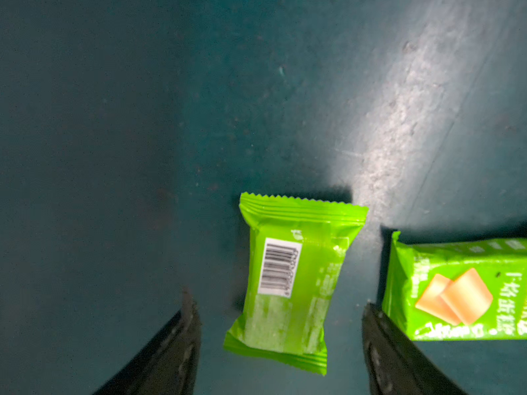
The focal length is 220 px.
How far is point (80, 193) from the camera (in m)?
0.100
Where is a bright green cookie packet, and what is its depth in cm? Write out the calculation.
Location: (291, 278)
Opposite edges: (267, 357), (305, 199)
Size in pixels = sqrt((305 - 267)**2 + (357 - 199)**2) = 163 px
True size ~ 7.5 cm
Distance = focal length * true size / size in pixels = 220 * 7.5 / 163 = 10.1 cm
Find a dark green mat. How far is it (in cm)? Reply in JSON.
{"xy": [139, 134], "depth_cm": 9.2}
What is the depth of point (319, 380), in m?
0.141
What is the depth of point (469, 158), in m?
0.096
